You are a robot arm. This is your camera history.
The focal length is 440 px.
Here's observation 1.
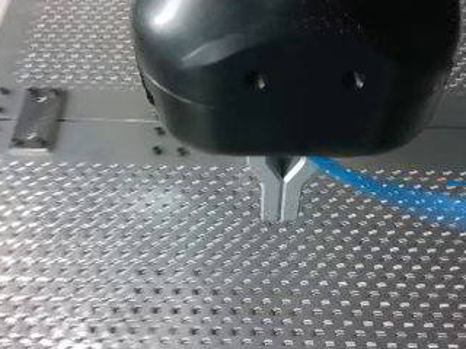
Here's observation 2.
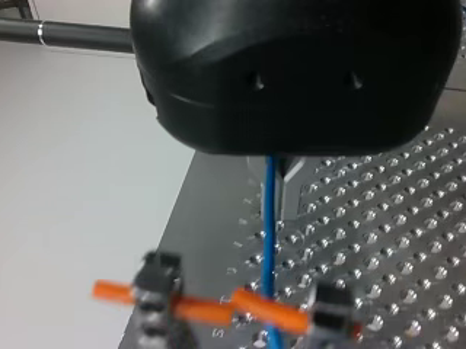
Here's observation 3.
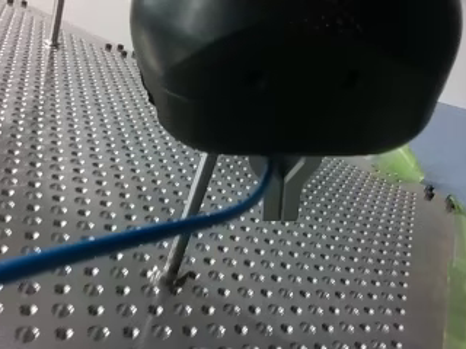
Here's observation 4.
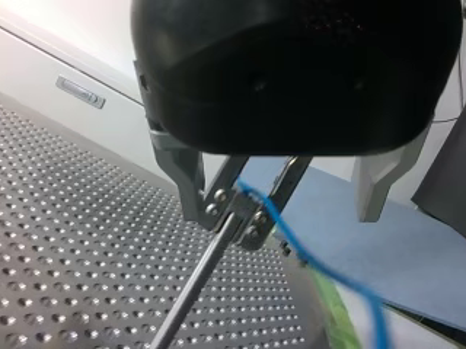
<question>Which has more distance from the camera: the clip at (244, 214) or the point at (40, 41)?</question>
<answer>the point at (40, 41)</answer>
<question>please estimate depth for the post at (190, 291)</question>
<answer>19.0 centimeters</answer>
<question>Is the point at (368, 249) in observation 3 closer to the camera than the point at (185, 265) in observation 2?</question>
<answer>no</answer>
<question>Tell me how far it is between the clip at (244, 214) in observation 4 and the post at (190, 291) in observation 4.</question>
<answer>4.2 centimeters</answer>
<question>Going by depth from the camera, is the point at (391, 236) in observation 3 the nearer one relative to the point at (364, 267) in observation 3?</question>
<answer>no</answer>
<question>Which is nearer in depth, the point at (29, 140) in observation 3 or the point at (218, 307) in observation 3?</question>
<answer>the point at (218, 307) in observation 3</answer>
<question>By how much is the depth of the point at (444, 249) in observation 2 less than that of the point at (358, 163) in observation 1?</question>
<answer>25.7 centimeters</answer>
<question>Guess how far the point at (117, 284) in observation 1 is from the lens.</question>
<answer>46.2 centimeters</answer>
